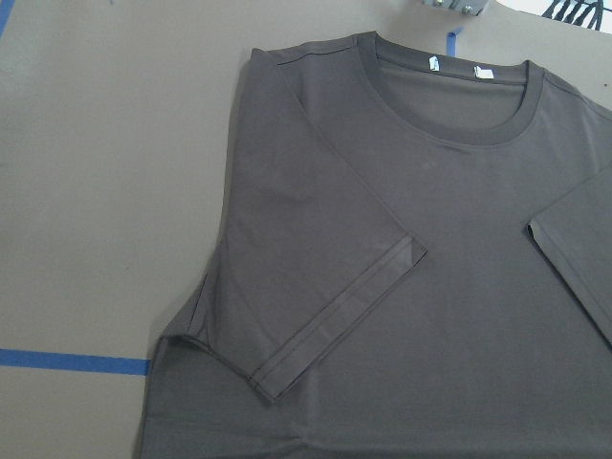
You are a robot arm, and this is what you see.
please estimate depth for pixel (x=229, y=400)
Answer: ~29.7 centimeters.
Range to pixel (x=67, y=91)?
Answer: ~34.8 centimeters.
How far is pixel (x=127, y=143) from pixel (x=460, y=147)?
Answer: ~28.7 centimeters.
Estimate depth: pixel (x=127, y=143).
Answer: ~34.5 centimeters.
In this picture, how far from the camera is pixel (x=408, y=259)?
Answer: ~35.9 centimeters.
Pixel (x=591, y=274): more than 100 centimeters from the lens or not? Reply YES or NO.
Answer: NO.
is pixel (x=460, y=147) more distant from the lens than pixel (x=459, y=382)
Reply YES or NO.
Answer: YES.
